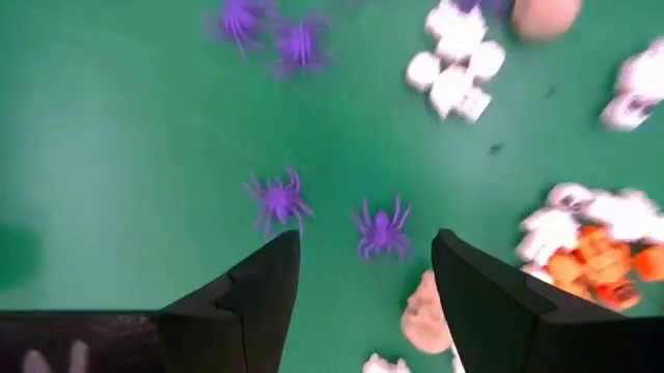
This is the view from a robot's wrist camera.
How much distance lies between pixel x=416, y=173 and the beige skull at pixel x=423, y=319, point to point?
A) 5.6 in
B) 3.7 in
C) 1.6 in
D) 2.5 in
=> D)
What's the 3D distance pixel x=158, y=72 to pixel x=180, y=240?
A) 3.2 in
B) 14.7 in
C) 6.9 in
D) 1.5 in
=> A)
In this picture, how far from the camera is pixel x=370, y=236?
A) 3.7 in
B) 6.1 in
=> B)
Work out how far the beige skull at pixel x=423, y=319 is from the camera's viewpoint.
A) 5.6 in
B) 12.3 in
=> A)
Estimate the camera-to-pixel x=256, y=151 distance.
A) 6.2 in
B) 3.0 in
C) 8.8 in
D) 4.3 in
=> A)
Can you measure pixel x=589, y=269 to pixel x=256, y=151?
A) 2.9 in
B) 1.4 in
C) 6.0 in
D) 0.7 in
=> C)
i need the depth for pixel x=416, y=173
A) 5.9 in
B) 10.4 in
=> A)
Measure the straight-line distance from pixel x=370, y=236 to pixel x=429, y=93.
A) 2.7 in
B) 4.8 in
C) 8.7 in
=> A)
